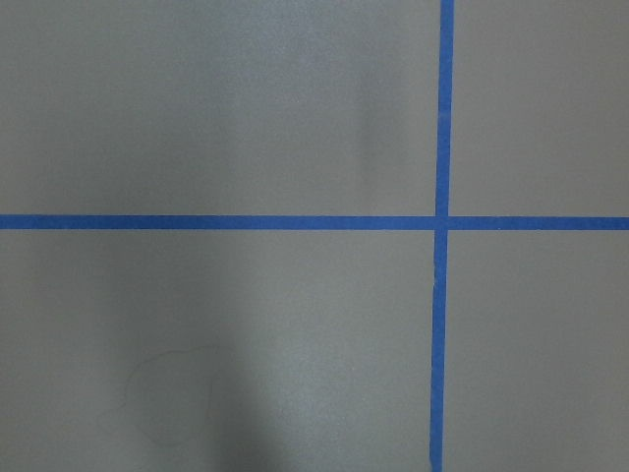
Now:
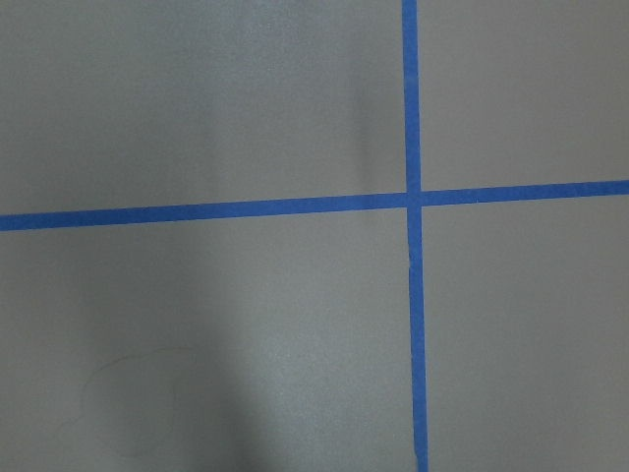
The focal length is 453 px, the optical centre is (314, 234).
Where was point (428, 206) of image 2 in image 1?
[454, 229]
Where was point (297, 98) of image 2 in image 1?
[341, 126]
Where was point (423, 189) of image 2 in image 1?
[450, 214]
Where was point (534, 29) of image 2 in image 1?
[557, 76]
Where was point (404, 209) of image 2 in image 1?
[432, 232]
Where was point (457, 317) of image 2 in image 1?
[476, 334]
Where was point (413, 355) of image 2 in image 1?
[433, 367]
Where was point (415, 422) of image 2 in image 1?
[431, 431]
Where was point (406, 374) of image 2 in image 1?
[425, 385]
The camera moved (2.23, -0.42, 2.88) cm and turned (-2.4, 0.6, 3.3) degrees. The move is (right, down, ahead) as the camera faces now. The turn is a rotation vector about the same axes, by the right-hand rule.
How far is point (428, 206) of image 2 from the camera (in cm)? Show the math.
Same point in image 1: (454, 229)
Lens distortion: small
Corrected for the turn = (454, 229) rotated by (2.4, -0.6, -3.3) degrees = (448, 202)
Shift in x = 448 − 428 = 20 px
Pixels from centre = 448 − 314 = 134 px
Depth = (focal length × move right − pixels from centre × move ahead) ÷ shift = (453 × 2.23 − 134 × 2.88) ÷ 20 = (1010.19 − 385.92) ÷ 20 = 624.27 ÷ 20 = 31.2 cm
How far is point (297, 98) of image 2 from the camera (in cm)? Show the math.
Same point in image 1: (341, 126)
Lens distortion: small
Corrected for the turn = (341, 126) rotated by (2.4, -0.6, -3.3) degrees = (330, 105)
Shift in x = 330 − 297 = 33 px
Pixels from centre = 330 − 314 = 16 px
Depth = (focal length × move right − pixels from centre × move ahead) ÷ shift = (453 × 2.23 − 16 × 2.88) ÷ 33 = (1010.19 − 46.08) ÷ 33 = 964.11 ÷ 33 = 29.2 cm
